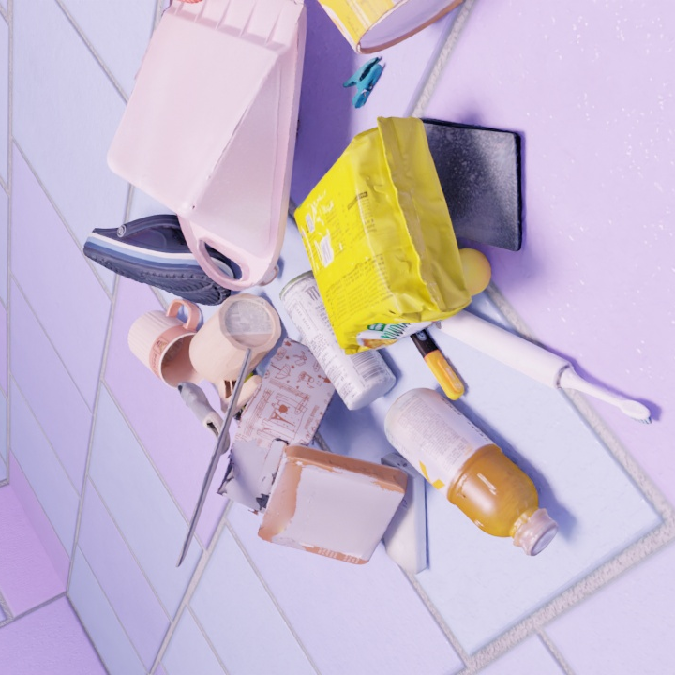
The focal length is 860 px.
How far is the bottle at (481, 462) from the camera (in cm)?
78.8
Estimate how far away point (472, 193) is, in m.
0.70
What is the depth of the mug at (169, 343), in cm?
120.9
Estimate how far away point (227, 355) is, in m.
1.00
